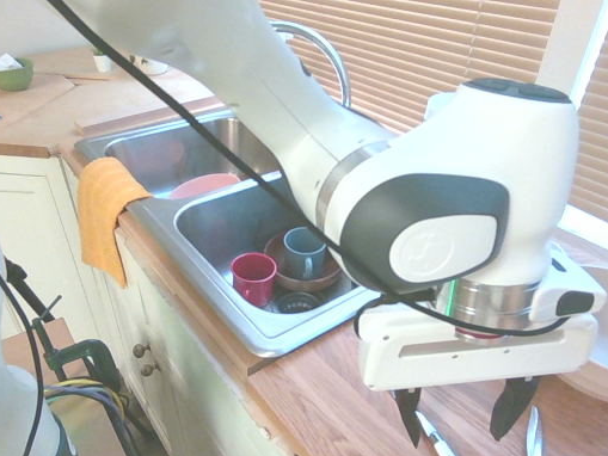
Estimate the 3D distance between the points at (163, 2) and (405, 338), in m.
0.301
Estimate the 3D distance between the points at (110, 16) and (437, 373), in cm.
36.1
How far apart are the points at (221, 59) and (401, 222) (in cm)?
15.6
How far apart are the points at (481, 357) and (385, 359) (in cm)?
8.3
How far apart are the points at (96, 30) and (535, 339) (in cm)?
39.4
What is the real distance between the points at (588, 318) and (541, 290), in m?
0.066
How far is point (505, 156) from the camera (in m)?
0.287
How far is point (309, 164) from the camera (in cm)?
35.8
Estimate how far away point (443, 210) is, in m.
0.272
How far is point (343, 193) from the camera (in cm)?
29.9
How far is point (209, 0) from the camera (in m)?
0.223
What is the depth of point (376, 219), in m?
0.278
